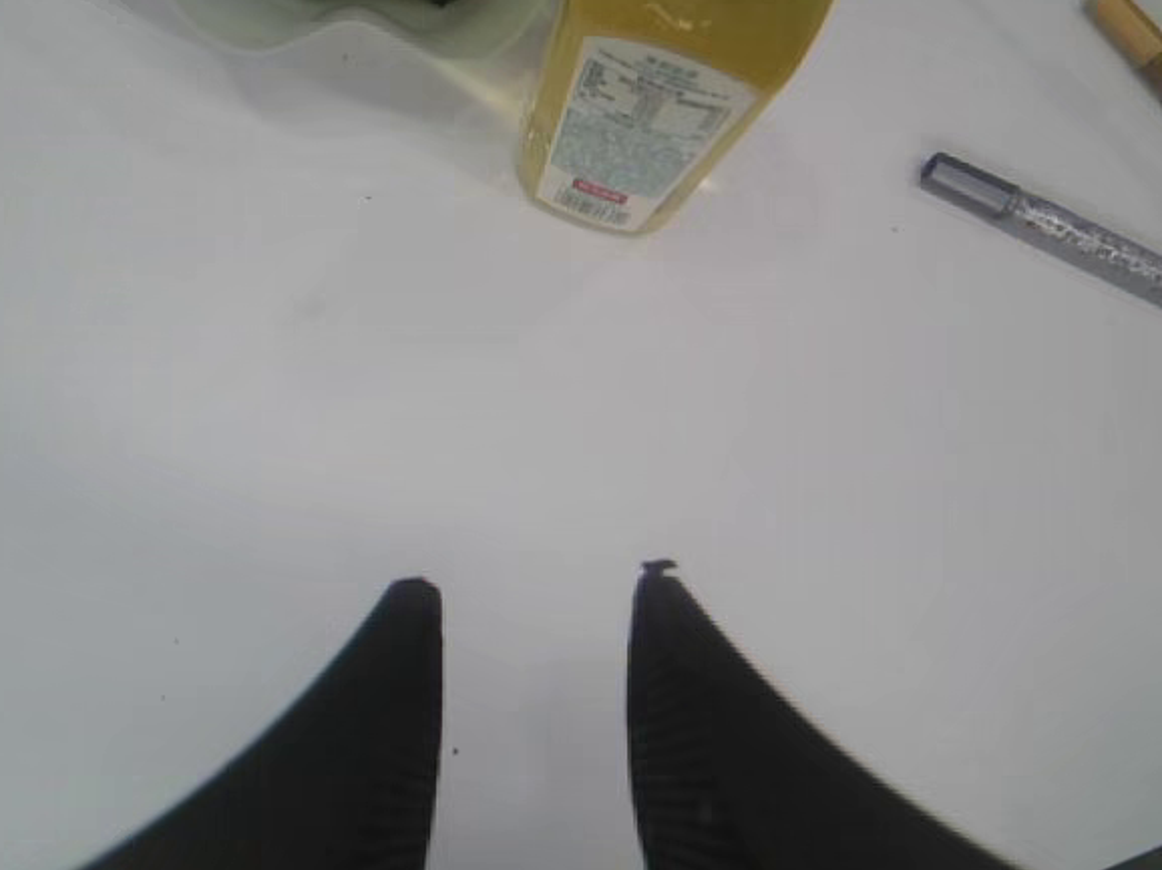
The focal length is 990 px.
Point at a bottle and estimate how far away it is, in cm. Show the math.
Position in the image: (676, 39)
Edges: (553, 33), (771, 99)
Span in the image = √((771 - 553)² + (99 - 33)²) = 228 px
True span ≈ 5.5 cm
Distance = focal length · true span / span in the image = 990 · 5.5 / 228 = 23.9 cm
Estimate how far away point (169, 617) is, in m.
0.313
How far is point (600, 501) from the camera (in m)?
0.336
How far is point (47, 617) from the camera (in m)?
0.309
